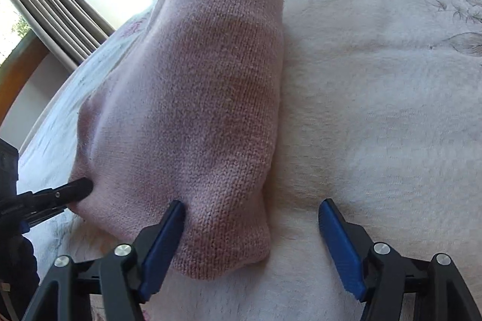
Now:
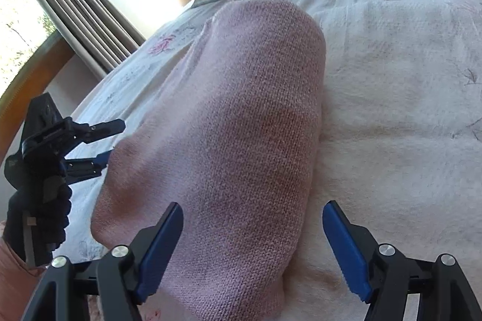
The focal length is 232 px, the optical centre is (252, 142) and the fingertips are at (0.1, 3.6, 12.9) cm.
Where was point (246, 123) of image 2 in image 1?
[196, 36]
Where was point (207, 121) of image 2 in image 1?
[159, 46]
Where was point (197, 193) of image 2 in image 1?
[152, 119]
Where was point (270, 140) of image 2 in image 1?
[222, 48]
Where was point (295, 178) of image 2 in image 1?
[255, 83]
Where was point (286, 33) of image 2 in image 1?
out of view
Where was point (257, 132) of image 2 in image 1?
[207, 42]
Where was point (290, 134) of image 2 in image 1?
[244, 40]
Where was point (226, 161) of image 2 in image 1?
[177, 77]
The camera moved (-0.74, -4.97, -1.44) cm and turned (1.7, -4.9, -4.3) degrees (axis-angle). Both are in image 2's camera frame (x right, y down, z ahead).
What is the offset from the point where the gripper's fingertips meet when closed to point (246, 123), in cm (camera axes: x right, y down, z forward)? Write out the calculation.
Same point in image 1: (196, 36)
Lens distortion: too large to triangulate
Depth ≈ 14.3 cm
Right of the camera = (x - centre x) × depth / focal length = (246 - 252) × 14.3 / 232 = -0.4 cm
Down from the camera = (y - centre y) × depth / focal length = (123 - 142) × 14.3 / 232 = -1.2 cm
Offset = (right, down, depth) - fingertips = (-0.4, -1.2, 14.3) - (0.1, 3.6, 12.9) = (-0.5, -4.8, 1.4) cm
Between the fingers? no
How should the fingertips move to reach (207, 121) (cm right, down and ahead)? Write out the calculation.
Same point in image 1: (159, 46)
Lens distortion: too large to triangulate
Depth ≈ 15.0 cm
Right of the camera = (x - centre x) × depth / focal length = (207 - 252) × 15.0 / 232 = -2.9 cm
Down from the camera = (y - centre y) × depth / focal length = (121 - 142) × 15.0 / 232 = -1.4 cm
Offset = (right, down, depth) - fingertips = (-2.9, -1.4, 15.0) - (0.1, 3.6, 12.9) = (-3.0, -5.0, 2.1) cm
Between the fingers? no
